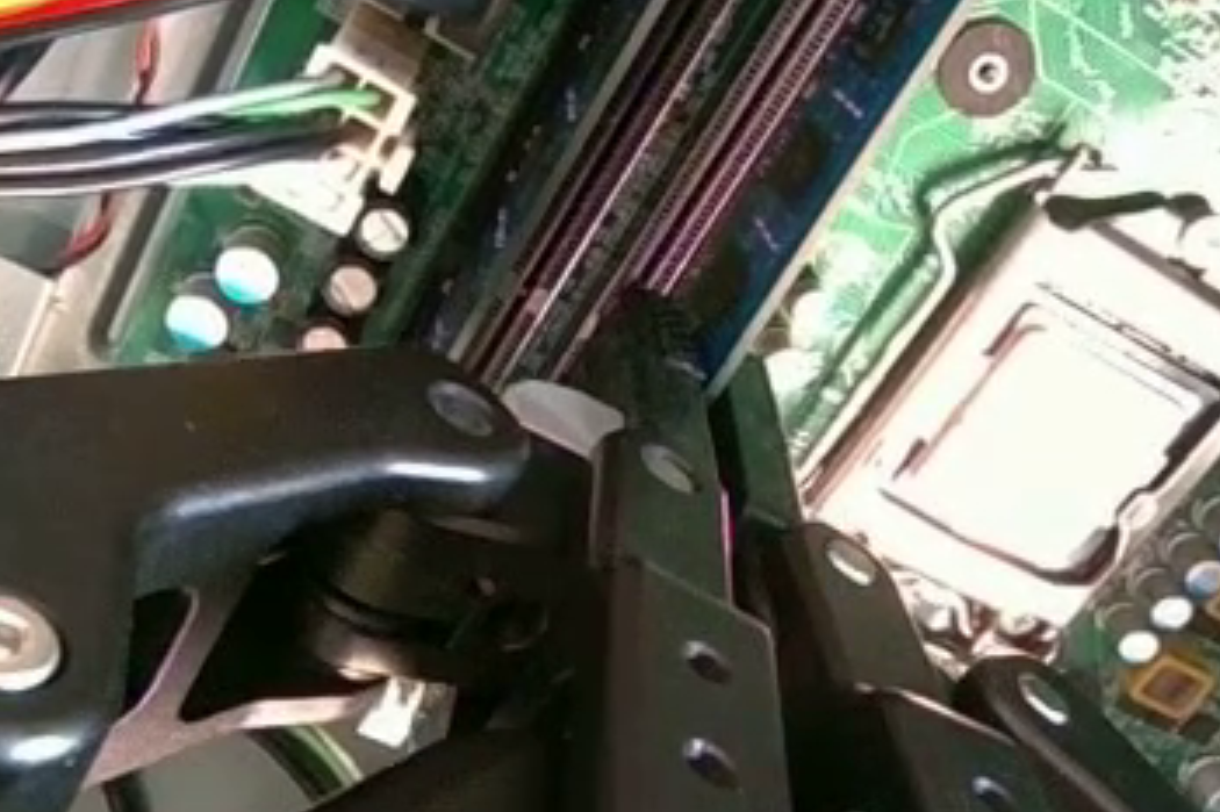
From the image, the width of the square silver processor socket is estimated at 5 centimetres.
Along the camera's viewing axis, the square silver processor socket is 19 centimetres out.
